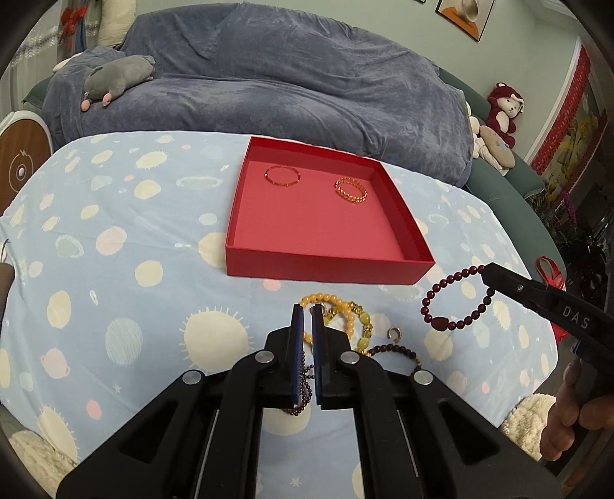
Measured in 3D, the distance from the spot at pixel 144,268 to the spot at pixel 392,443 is 26.7 cm.
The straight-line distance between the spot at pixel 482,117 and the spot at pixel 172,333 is 240.7 cm.
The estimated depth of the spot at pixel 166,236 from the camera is 24.9 cm.
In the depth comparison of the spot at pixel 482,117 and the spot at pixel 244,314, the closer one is the spot at pixel 244,314.
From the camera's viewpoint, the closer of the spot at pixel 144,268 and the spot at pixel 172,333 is the spot at pixel 172,333.
